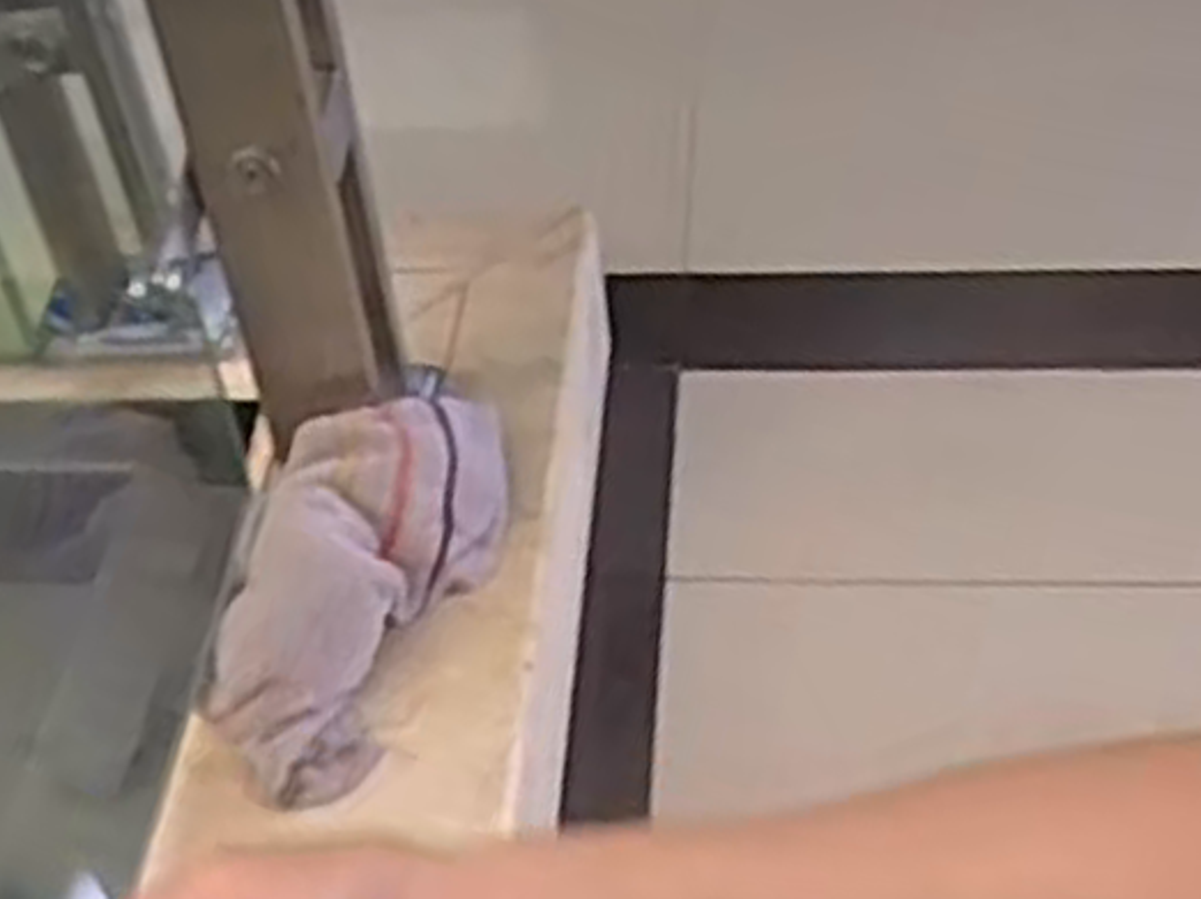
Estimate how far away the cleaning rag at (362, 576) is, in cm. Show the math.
Edges: (485, 403), (271, 804)
True size: about 21.8 cm
Size in the image = sqrt((485 - 271)^2 + (804 - 403)^2) = 455 px
Focal length: about 1730 px
Distance from the camera = focal length * true size / size in the image = 1730 * 21.8 / 455 = 82.9 cm
